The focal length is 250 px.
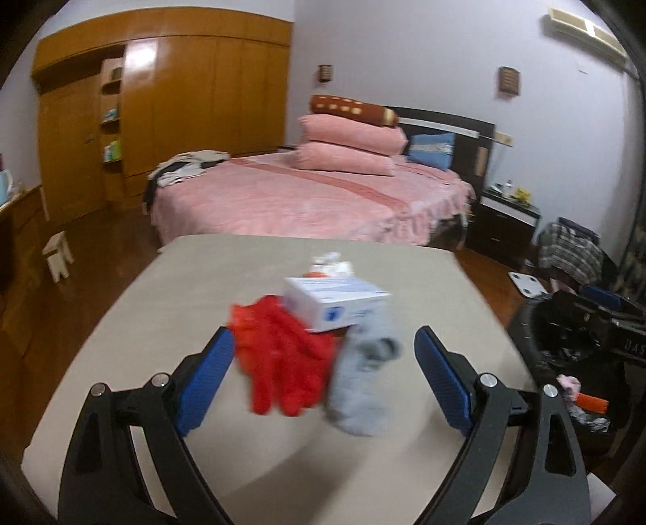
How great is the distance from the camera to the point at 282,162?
5.405 ft

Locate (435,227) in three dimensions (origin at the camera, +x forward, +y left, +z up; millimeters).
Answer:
(1243, -596, 202)

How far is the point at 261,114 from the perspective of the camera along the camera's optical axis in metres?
2.945

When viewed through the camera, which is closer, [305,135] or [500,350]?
[500,350]

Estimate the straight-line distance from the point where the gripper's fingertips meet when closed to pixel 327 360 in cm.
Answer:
9.0

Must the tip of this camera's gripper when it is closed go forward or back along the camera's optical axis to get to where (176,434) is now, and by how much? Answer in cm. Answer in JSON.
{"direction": "back", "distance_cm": 8.4}

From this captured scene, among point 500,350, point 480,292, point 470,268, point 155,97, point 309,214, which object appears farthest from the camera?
point 155,97

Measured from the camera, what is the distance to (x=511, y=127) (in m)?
1.380

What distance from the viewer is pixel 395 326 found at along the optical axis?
295 mm

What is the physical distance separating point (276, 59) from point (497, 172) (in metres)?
3.195

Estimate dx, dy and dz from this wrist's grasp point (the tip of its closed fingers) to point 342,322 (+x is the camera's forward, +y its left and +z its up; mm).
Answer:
(90, -16, -17)

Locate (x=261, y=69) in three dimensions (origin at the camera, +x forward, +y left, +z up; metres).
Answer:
(2.549, 0.876, 2.695)

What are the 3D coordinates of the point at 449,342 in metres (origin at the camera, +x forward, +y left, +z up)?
(0.270, -0.155, -0.095)

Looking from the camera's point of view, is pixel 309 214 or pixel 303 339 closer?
pixel 303 339

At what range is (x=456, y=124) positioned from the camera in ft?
5.586

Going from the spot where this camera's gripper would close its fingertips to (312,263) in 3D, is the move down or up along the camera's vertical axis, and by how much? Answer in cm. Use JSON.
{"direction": "up", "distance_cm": 3.9}

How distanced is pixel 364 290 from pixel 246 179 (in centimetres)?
109.4

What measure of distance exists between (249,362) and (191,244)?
0.341 meters

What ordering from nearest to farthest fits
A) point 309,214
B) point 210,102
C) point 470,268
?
point 309,214 → point 470,268 → point 210,102

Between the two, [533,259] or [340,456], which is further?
[533,259]

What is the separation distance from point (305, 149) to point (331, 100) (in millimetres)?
342

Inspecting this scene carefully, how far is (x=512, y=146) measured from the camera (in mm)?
1446

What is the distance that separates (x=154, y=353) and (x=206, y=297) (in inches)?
4.54

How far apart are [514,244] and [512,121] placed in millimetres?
1062

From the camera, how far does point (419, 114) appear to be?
1903mm

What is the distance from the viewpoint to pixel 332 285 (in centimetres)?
24.3

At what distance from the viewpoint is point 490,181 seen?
170.2 cm
